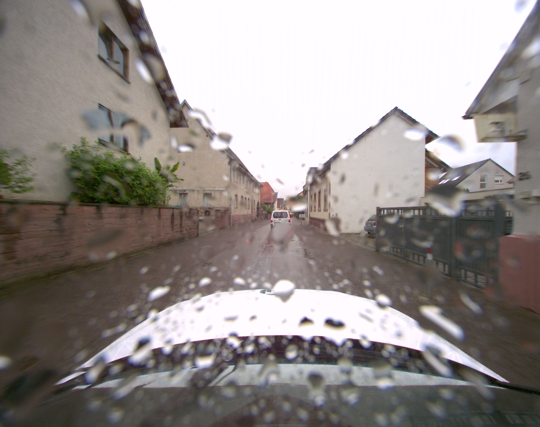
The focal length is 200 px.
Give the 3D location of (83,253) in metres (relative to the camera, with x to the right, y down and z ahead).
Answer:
(-4.53, 0.97, 4.81)

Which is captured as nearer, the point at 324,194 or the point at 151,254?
the point at 151,254

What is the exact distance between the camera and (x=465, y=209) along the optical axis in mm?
4141

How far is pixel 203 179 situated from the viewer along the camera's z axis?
70.8 feet

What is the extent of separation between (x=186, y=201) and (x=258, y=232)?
34.9 ft

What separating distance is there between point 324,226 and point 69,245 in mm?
15697

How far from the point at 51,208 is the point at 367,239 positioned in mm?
12136

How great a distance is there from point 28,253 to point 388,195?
17166mm

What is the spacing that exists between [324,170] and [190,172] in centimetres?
1405

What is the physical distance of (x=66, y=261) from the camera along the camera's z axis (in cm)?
443

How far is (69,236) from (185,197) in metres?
18.3

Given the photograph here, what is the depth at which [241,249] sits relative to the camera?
8.13 meters

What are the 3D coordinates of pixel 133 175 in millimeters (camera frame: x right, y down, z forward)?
(-4456, -1167, 6406)

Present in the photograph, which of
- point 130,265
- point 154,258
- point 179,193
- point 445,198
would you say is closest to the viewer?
point 130,265

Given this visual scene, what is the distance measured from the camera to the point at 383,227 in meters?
7.59

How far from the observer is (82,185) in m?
5.97

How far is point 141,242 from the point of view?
690cm

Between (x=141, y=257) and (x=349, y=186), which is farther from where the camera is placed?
(x=349, y=186)

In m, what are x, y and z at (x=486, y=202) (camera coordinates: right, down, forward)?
(3.92, -0.17, 3.72)

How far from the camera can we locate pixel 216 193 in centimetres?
2126

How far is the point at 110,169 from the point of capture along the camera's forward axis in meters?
5.97

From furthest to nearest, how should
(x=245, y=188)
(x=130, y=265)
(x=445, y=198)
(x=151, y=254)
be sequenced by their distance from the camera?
(x=245, y=188) → (x=445, y=198) → (x=151, y=254) → (x=130, y=265)

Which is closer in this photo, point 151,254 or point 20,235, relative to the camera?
point 20,235
